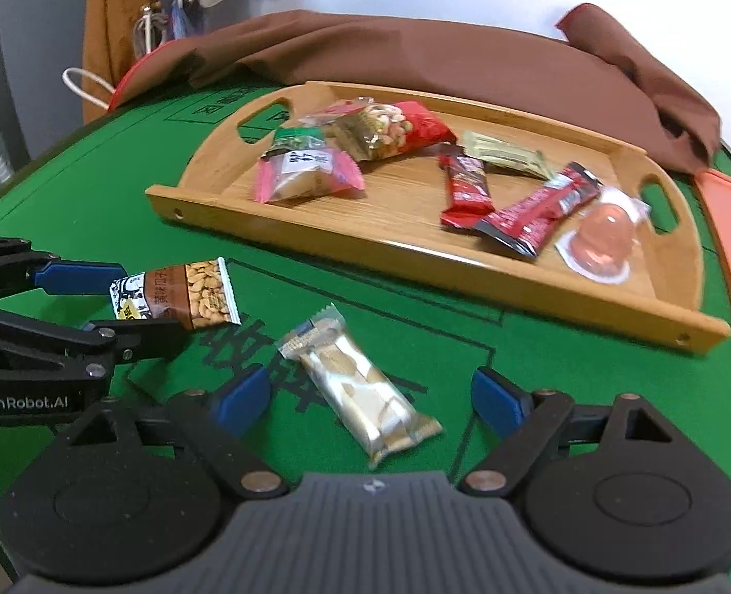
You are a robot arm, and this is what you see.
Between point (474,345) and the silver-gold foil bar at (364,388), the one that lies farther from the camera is point (474,345).
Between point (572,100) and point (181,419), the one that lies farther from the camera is point (572,100).
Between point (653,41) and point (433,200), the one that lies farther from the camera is point (653,41).
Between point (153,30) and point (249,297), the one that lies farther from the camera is point (153,30).
